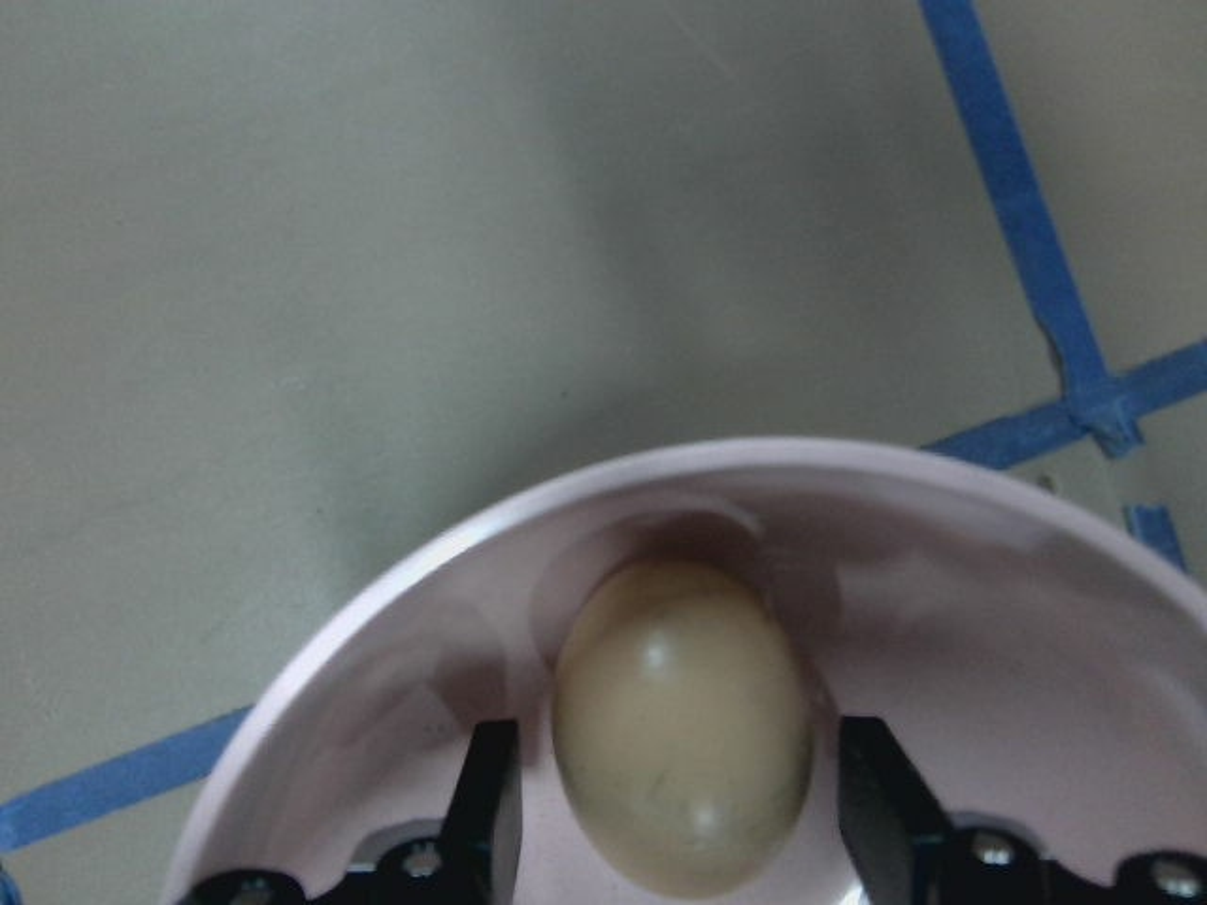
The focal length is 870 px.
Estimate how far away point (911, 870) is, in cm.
11.6
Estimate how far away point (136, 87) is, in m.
0.167
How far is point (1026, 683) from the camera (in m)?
0.165
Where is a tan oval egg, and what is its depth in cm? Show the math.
Position in the image: (681, 734)
Opposite edges: (553, 691), (811, 767)
Apparent size = √((811 - 553)² + (767 - 691)²) = 269 px
Actual size ≈ 4.5 cm
Distance from the camera = focal length · actual size / apparent size = 870 · 4.5 / 269 = 14.6 cm
